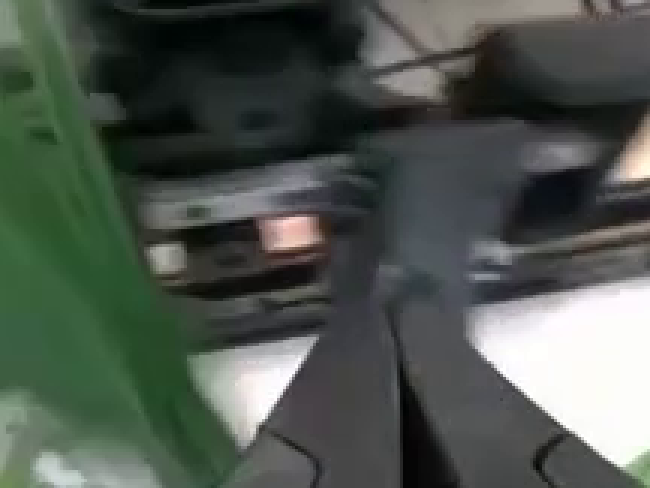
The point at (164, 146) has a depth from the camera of 19.7 centimetres.
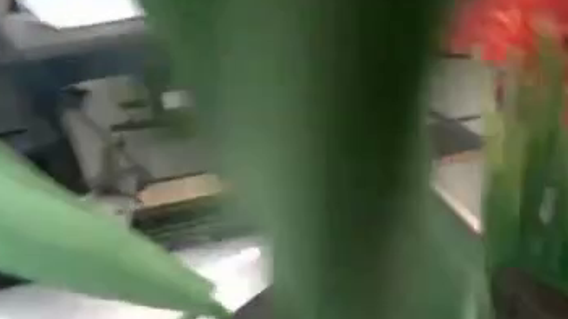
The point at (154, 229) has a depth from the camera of 55.0 centimetres.
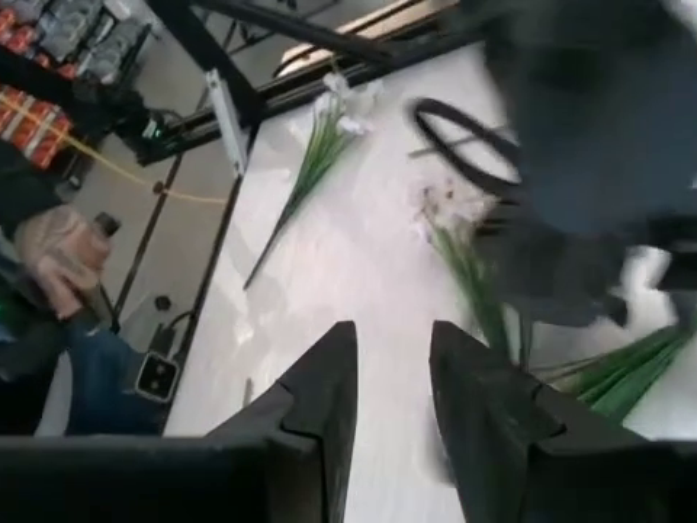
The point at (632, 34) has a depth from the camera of 13.0 centimetres.
